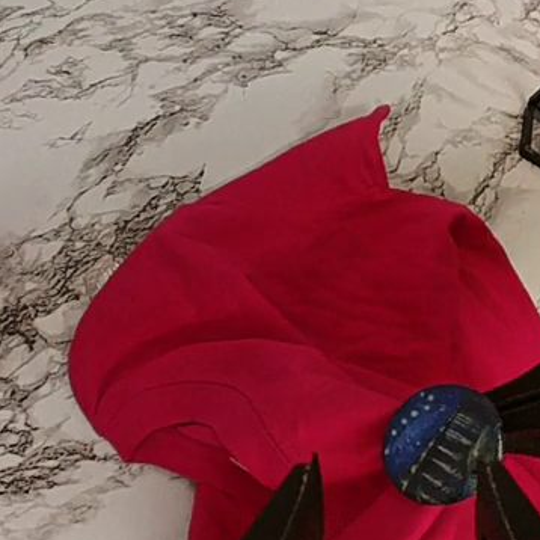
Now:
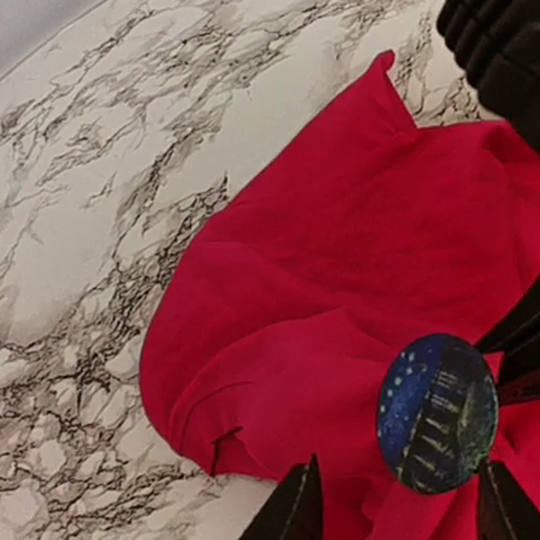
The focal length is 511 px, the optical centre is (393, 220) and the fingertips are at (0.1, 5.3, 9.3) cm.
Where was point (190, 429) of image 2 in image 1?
[126, 412]
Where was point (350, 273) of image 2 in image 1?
[301, 306]
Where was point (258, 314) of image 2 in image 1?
[216, 322]
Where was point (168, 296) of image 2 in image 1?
[122, 272]
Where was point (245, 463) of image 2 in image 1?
[171, 458]
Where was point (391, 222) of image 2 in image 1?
[347, 269]
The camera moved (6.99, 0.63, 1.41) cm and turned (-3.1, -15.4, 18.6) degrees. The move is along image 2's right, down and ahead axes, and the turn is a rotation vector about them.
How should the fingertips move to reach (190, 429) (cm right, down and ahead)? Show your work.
Match in image 1: (126, 412)
Lens distortion: significant, but it mostly cancels in the depth
Corrected for the turn = (126, 412) rotated by (3.1, 15.4, -18.6) degrees = (345, 414)
Disparity in x = 345 - 190 = 155 px
Pixels from centre = 345 - 393 = -48 px
Depth = (focal length * move right - pixels from centre * move ahead) / disparity = (511 * 6.99 - (-48) * 1.41) / 155 = (3571.89 - (-67.68)) / 155 = 3639.57 / 155 = 23.5 cm
Right of the camera: about -10.5 cm
Down from the camera: about 10.8 cm
Offset = (right, down, depth) - fingertips = (-10.5, 10.8, 23.5) - (0.1, 5.3, 9.3) = (-10.6, 5.5, 14.2) cm
Would closing now pinch that exact spot? no
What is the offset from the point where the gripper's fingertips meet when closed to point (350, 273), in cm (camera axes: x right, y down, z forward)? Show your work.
Match in image 1: (301, 306)
Lens distortion: small
Corrected for the turn = (301, 306) rotated by (3.1, 15.4, -18.6) degrees = (465, 280)
Disparity in x = 465 - 350 = 115 px
Pixels from centre = 465 - 393 = 72 px
Depth = (focal length * move right - pixels from centre * move ahead) / disparity = (511 * 6.99 - 72 * 1.41) / 115 = (3571.89 - 101.52) / 115 = 3470.37 / 115 = 30.2 cm
Right of the camera = (x - centre x) * depth / focal length = (350 - 393) * 30.2 / 511 = -2.5 cm
Down from the camera = (y - centre y) * depth / focal length = (273 - 220) * 30.2 / 511 = 3.1 cm
Offset = (right, down, depth) - fingertips = (-2.5, 3.1, 30.2) - (0.1, 5.3, 9.3) = (-2.6, -2.2, 20.9) cm
Would closing now pinch that exact spot? no
